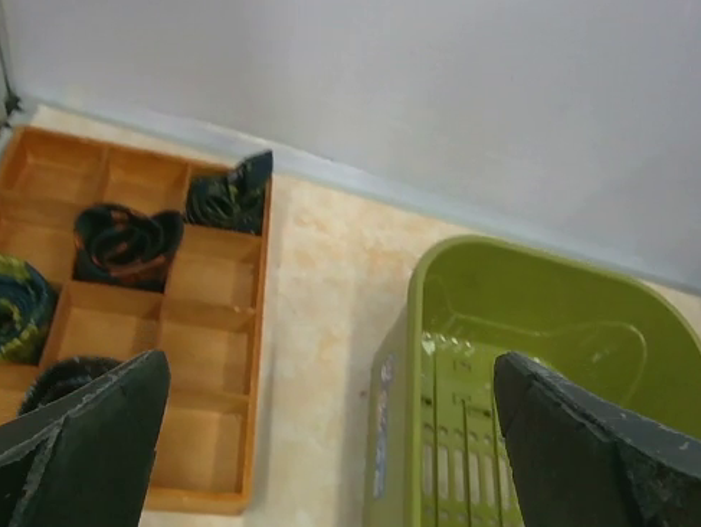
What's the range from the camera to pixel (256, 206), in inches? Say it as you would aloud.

Twenty-three inches

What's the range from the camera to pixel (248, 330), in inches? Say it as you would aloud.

Twenty-one inches

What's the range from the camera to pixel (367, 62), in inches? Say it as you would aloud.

Twenty-four inches

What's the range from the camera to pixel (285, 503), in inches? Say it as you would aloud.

Nineteen inches

